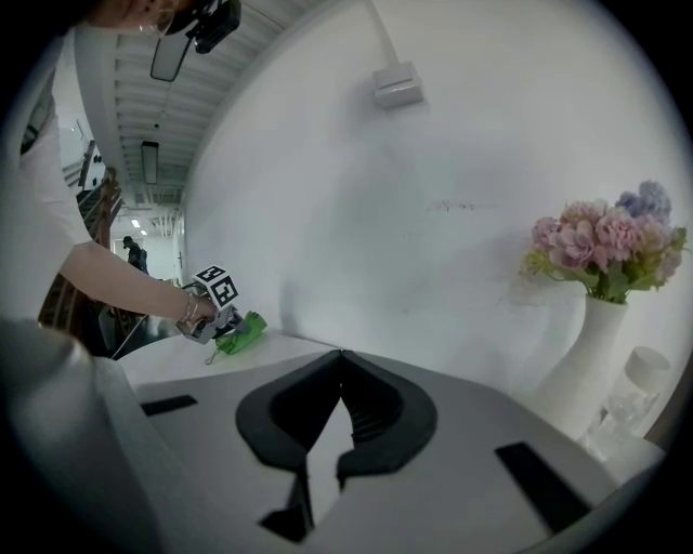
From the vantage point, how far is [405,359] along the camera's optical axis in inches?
11.73

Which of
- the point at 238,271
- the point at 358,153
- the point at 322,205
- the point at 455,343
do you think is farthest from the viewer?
the point at 238,271

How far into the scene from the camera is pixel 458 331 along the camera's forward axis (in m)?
0.241

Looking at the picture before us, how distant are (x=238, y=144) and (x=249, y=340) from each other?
90.9 cm

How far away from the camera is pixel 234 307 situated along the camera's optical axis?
0.324m

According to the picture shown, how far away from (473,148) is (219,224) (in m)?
1.128

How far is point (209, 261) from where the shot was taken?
100.4 centimetres

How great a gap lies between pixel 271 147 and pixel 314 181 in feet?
0.947

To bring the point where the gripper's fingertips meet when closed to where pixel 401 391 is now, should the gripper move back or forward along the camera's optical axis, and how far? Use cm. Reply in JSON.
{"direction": "back", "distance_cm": 4.7}

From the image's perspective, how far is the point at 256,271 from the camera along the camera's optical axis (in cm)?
57.8

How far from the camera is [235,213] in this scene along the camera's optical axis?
0.651 metres

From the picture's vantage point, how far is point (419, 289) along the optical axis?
0.273 meters

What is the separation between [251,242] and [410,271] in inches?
22.50

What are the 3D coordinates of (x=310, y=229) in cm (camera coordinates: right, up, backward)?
(-8.4, 10.5, -39.7)

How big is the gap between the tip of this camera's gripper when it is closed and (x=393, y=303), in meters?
0.221

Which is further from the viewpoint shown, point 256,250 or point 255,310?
point 255,310

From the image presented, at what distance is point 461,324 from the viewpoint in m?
0.237

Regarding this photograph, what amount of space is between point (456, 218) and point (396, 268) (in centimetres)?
13.4

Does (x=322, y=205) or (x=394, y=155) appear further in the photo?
(x=322, y=205)

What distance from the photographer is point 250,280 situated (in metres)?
0.615

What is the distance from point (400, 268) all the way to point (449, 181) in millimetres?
174

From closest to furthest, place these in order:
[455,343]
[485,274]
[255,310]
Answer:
[485,274]
[455,343]
[255,310]

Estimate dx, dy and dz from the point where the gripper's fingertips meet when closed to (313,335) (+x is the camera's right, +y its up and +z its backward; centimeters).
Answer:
(-7.8, -12.6, -32.9)

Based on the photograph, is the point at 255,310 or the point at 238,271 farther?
the point at 238,271

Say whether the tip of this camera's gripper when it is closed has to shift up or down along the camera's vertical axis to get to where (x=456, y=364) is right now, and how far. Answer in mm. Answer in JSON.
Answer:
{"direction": "down", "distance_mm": 118}

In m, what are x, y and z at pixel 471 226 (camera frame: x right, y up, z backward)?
(0.201, 0.072, -0.214)

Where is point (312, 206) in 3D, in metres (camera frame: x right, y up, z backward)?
(-0.078, 0.164, -0.385)
